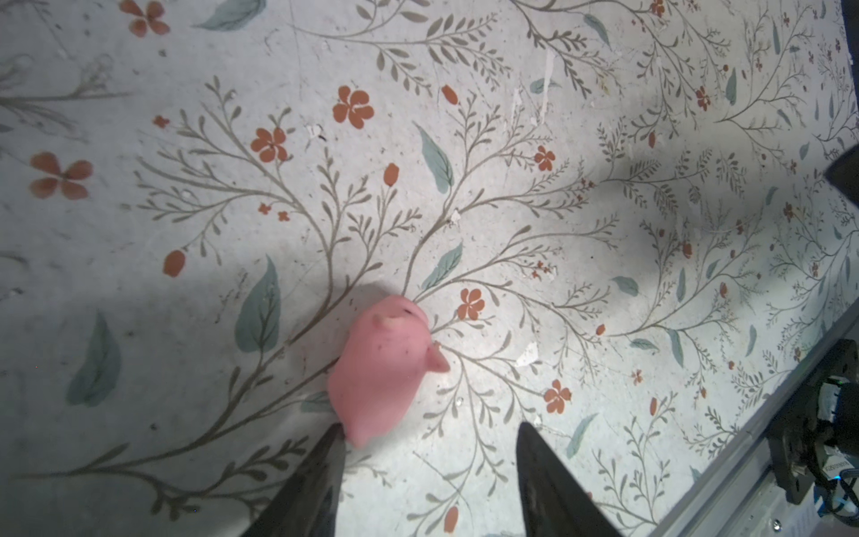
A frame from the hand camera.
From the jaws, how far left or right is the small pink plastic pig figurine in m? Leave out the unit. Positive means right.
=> -0.013
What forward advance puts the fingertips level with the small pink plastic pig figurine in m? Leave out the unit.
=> 0.017
